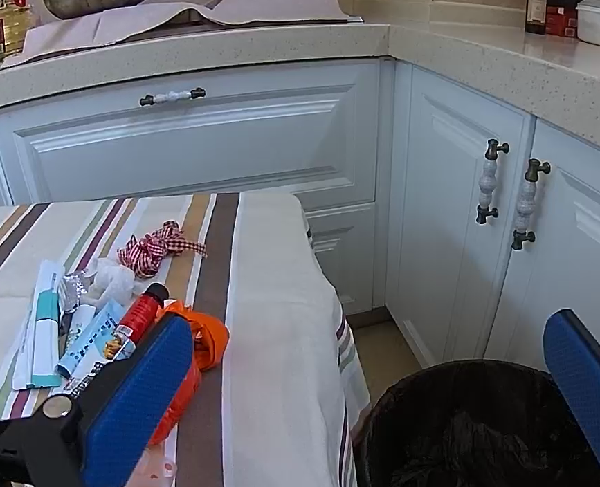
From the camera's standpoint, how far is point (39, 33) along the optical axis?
2.375ft

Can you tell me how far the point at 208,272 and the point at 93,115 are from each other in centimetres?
48.2

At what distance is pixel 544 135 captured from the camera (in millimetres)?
412

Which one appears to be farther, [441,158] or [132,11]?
[132,11]

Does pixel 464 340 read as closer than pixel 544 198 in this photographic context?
No

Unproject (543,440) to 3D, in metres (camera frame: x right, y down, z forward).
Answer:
(0.294, 0.262, 0.436)

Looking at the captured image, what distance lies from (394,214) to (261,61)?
1.413ft

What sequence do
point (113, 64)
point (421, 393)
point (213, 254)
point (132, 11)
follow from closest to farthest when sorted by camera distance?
point (213, 254), point (421, 393), point (113, 64), point (132, 11)

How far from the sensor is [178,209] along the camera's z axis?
0.504m

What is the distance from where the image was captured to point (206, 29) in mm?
678

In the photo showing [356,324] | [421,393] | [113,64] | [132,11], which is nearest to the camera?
[421,393]

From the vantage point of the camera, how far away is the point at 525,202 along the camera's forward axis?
1.414 feet

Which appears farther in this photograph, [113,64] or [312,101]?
[312,101]

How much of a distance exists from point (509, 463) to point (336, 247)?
1.992 ft

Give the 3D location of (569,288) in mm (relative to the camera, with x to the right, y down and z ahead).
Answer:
(301, 59, 413)

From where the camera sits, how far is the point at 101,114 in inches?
27.15

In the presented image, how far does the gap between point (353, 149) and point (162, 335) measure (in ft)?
2.534

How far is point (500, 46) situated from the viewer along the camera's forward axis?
0.441m

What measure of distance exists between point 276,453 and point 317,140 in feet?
2.175

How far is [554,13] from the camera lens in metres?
0.698

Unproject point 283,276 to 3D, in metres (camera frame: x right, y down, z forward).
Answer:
(-0.015, 0.030, 0.386)

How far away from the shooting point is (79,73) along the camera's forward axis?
63.1 cm

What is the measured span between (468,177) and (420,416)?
347 mm
